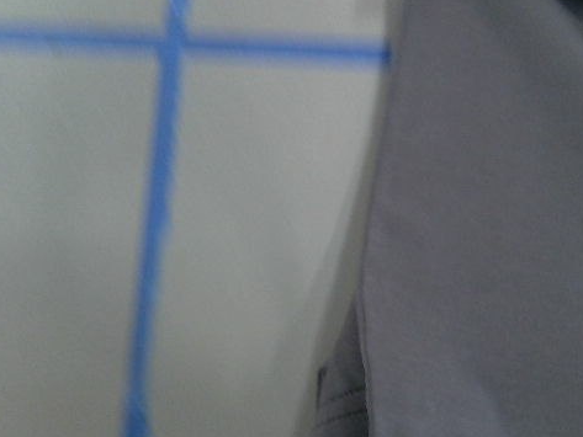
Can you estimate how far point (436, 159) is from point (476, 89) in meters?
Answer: 0.037 meters
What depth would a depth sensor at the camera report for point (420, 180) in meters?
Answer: 0.239 meters
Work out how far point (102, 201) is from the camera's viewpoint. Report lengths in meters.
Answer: 0.239 meters
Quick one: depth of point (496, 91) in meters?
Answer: 0.246 meters
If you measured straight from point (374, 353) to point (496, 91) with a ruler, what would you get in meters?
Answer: 0.126 meters
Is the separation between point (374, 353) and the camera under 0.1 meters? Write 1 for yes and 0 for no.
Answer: 0
